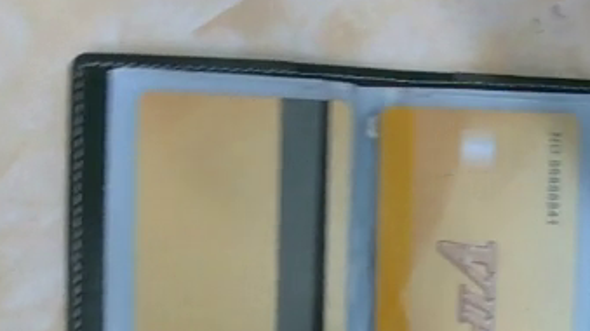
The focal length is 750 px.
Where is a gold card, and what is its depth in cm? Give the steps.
Position in the image: (479, 168)
Endpoints: (376, 266), (574, 271)
Size in pixels = sqrt((574 - 376)^2 + (271 - 266)^2) = 198 px
True size ≈ 5.6 cm
Distance from the camera = focal length * true size / size in pixels = 750 * 5.6 / 198 = 21.2 cm
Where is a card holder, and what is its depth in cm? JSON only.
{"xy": [371, 220], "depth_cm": 20.5}
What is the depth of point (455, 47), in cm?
20.7
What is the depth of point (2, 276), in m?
0.198
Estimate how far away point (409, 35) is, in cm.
20.6
